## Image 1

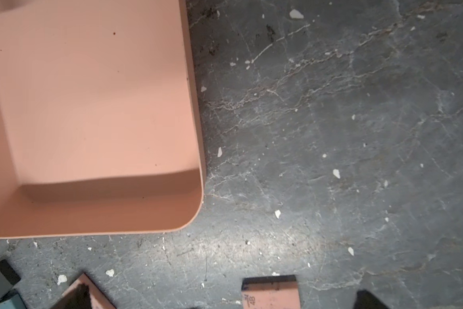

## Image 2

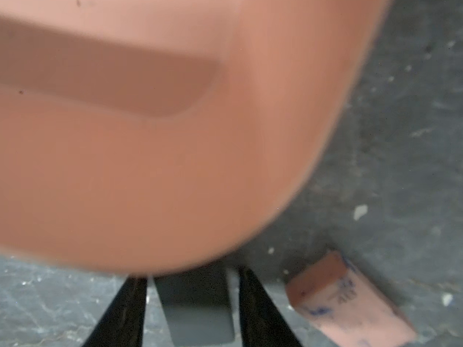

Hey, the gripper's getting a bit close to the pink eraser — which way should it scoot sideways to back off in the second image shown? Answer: Left.
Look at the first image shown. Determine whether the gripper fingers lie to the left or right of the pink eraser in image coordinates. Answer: Right.
